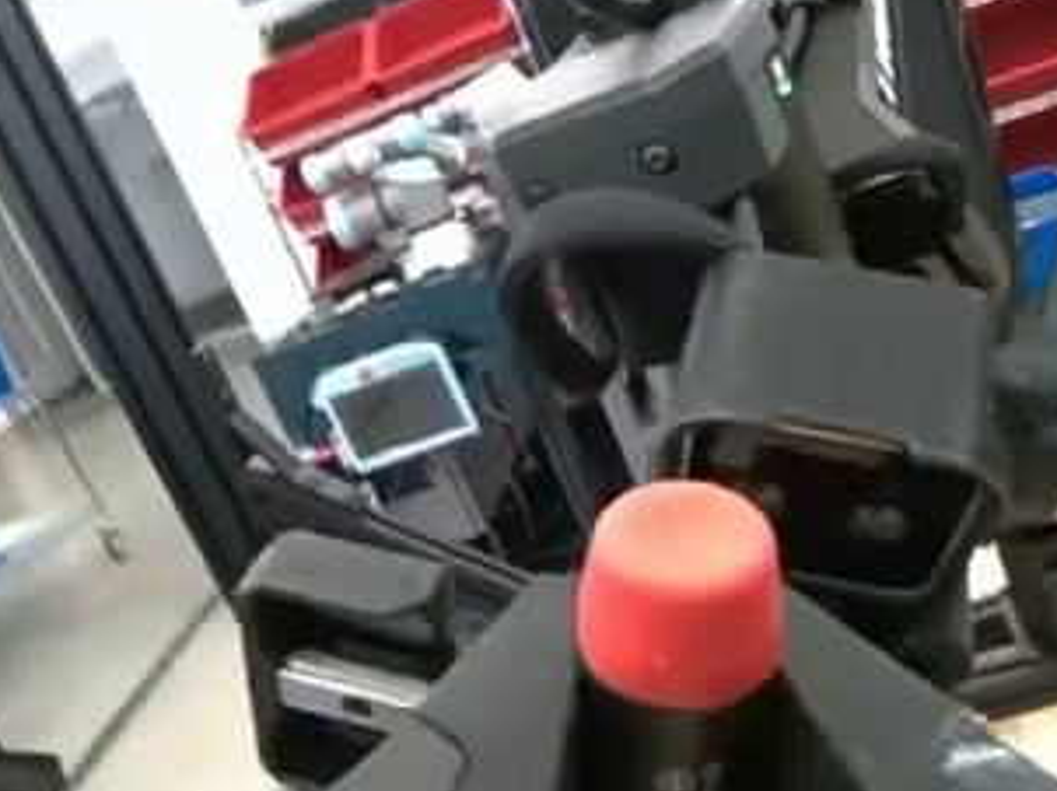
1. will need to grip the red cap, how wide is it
0.5 inches
